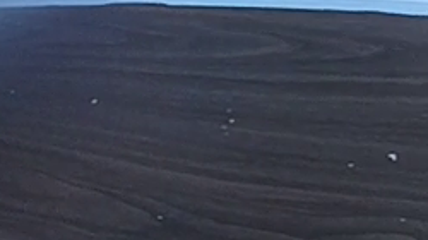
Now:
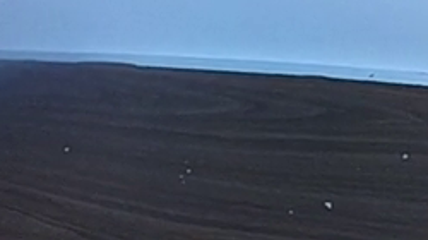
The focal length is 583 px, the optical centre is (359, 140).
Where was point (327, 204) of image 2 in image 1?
[392, 156]
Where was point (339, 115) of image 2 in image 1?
[399, 55]
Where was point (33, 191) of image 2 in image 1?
[58, 149]
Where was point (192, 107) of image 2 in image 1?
[233, 49]
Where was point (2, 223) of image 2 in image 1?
[25, 187]
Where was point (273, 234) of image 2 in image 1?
[331, 191]
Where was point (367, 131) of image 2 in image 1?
out of view
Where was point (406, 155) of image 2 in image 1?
out of view
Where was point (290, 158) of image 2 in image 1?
[346, 104]
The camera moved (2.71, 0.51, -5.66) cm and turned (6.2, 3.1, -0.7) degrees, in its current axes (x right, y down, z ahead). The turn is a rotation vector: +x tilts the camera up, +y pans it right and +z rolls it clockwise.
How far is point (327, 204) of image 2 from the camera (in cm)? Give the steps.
In image 1: (392, 156)
Lens distortion: small
Without the rotation = (392, 156) rotated by (-6.2, -3.1, 0.7) degrees = (360, 220)
Parallax in x = 360 - 327 = 33 px
Pixels from centre = 360 - 359 = 1 px
Depth = (focal length × move right - pixels from centre × move ahead) / parallax = (583 × 2.71 - 1 × (-5.66)) / 33 = (1579.93 - (-5.66)) / 33 = 1585.59 / 33 = 48.0 cm
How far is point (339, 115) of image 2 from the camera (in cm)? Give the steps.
In image 1: (399, 55)
Lens distortion: small
Without the rotation = (399, 55) rotated by (-6.2, -3.1, 0.7) degrees = (368, 119)
Parallax in x = 368 - 339 = 29 px
Pixels from centre = 368 - 359 = 9 px
Depth = (focal length × move right - pixels from centre × move ahead) / parallax = (583 × 2.71 - 9 × (-5.66)) / 29 = (1579.93 - (-50.94)) / 29 = 1630.87 / 29 = 56.2 cm
